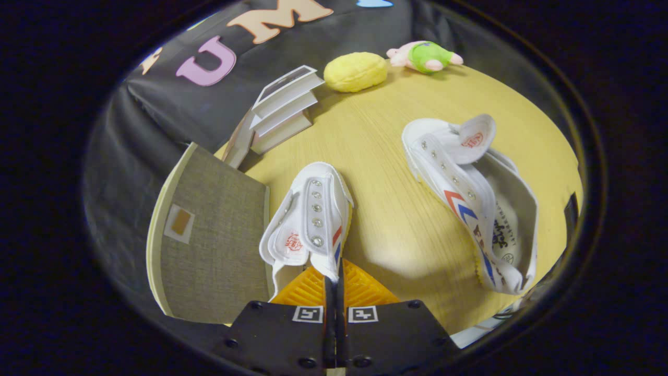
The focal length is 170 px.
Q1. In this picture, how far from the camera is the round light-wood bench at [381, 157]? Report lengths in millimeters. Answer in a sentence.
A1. From the lens, the round light-wood bench at [381, 157] is about 237 mm away.

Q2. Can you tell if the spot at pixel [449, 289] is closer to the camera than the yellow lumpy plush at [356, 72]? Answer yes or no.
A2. yes

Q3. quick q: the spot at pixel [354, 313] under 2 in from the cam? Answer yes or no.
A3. no

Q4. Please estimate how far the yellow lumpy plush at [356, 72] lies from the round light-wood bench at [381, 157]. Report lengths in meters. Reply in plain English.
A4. Straight-line distance, the yellow lumpy plush at [356, 72] to the round light-wood bench at [381, 157]: 0.250 m.

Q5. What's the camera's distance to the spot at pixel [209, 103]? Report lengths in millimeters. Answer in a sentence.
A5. Along the camera's viewing axis, the spot at pixel [209, 103] is 562 mm out.

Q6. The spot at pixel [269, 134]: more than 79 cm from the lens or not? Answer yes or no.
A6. no

